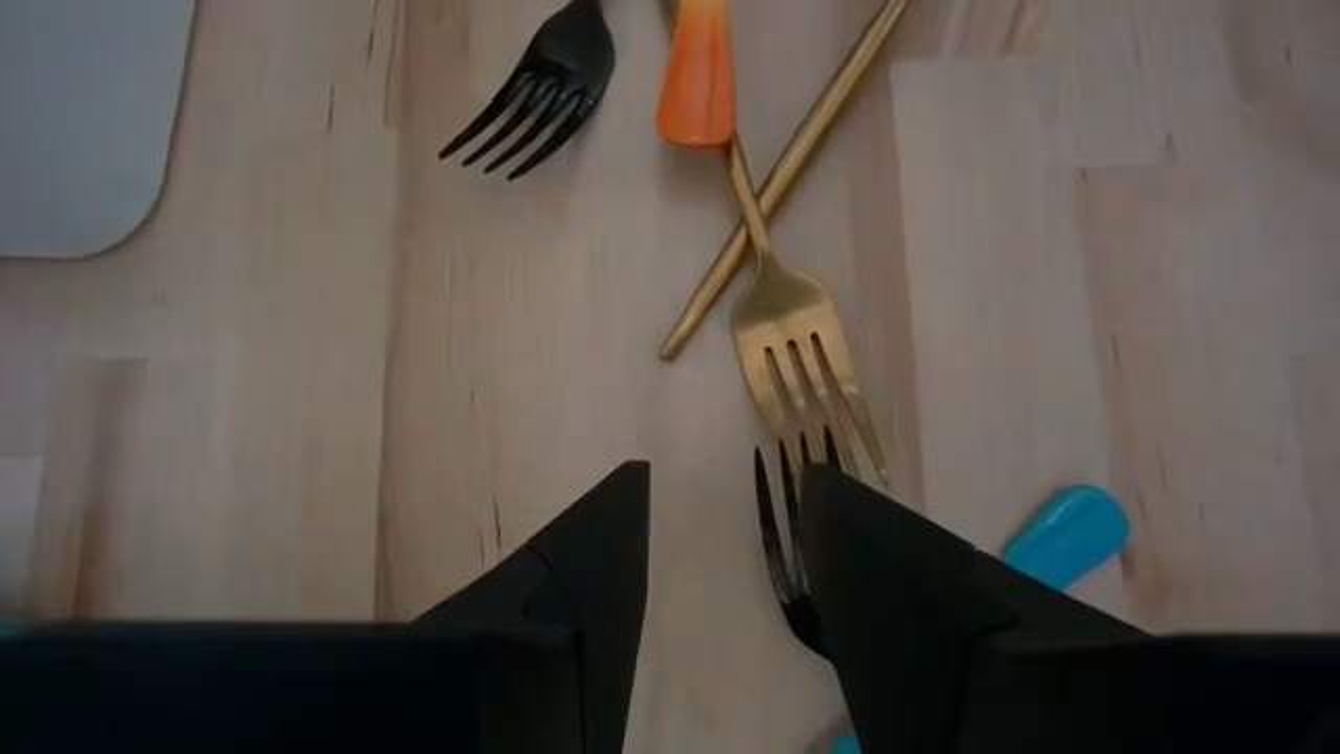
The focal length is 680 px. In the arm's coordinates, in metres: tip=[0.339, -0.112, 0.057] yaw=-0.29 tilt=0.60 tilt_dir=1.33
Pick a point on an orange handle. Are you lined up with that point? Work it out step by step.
Orange handle: at (696, 116)
Where the gripper would land if it went straight down: (726, 523)
Gap right in the picture ≈ -0.006 m
Gap up in the picture ≈ 0.098 m
Picture right, in the arm's axes = (cos(yaw), sin(yaw)) = (cos(-0.29), sin(-0.29)) = (0.958, -0.286)
Picture up, in the arm's axes = (-sin(yaw), cos(yaw)) = (0.286, 0.958)
Move = gap right · picture right + gap up · picture up = -0.006 · (0.958, -0.286) + 0.098 · (0.286, 0.958) = (0.022, 0.096) m
New position = tip + move = (0.339, -0.112) + (0.022, 0.096) = (0.361, -0.016) m
Length of the move = √(0.022² + 0.096²) = 0.098 m
Lined up (within 0.02 m)? 0.098 ≥ 0.02, so no
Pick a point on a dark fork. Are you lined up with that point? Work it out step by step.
Dark fork: at (551, 93)
Where the gripper would land if it went straight down: (726, 523)
Gap right in the picture ≈ -0.046 m
Gap up in the picture ≈ 0.116 m
Picture right, in the arm's axes = (cos(yaw), sin(yaw)) = (cos(-0.29), sin(-0.29)) = (0.958, -0.286)
Picture up, in the arm's axes = (-sin(yaw), cos(yaw)) = (0.286, 0.958)
Move = gap right · picture right + gap up · picture up = -0.046 · (0.958, -0.286) + 0.116 · (0.286, 0.958) = (-0.011, 0.124) m
New position = tip + move = (0.339, -0.112) + (-0.011, 0.124) = (0.328, 0.012) m
Length of the move = √((-0.011)² + 0.124²) = 0.124 m
Lined up (within 0.02 m)? 0.124 ≥ 0.02, so no
